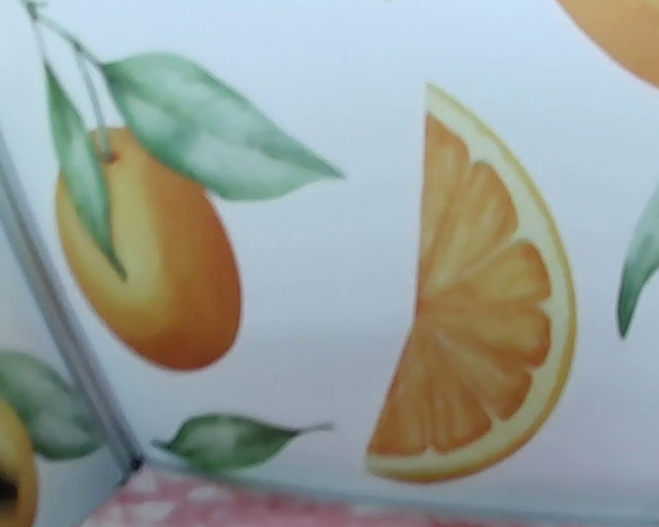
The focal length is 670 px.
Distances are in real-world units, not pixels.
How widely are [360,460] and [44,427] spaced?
16.56 inches

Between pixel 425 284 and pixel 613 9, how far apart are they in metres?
0.25

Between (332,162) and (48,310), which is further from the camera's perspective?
(48,310)

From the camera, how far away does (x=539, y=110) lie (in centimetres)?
39.7

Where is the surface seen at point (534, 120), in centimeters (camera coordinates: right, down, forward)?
(13.2, -9.3, 40.2)

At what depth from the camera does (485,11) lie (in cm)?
38.6

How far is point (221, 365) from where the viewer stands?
0.67m

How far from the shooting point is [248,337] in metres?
0.63

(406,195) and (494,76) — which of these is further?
(406,195)

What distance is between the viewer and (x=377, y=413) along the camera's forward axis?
22.97 inches

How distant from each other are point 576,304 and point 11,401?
65.4cm

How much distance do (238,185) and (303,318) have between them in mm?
130

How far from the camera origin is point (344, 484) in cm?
64.4

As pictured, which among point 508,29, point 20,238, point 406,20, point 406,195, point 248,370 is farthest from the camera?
point 20,238

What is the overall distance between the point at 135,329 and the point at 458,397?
0.39 m

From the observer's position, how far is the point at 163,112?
567mm

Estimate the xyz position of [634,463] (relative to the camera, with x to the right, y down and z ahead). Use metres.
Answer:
(0.243, 0.153, 0.459)

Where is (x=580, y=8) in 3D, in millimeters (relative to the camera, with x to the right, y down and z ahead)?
(152, -156, 353)

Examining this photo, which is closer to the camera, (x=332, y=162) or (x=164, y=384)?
(x=332, y=162)

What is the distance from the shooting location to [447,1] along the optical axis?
1.303 ft

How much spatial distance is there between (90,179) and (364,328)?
33.4 centimetres

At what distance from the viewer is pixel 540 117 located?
0.40m

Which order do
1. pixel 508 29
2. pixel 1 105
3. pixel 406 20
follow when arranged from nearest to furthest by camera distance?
pixel 508 29 < pixel 406 20 < pixel 1 105
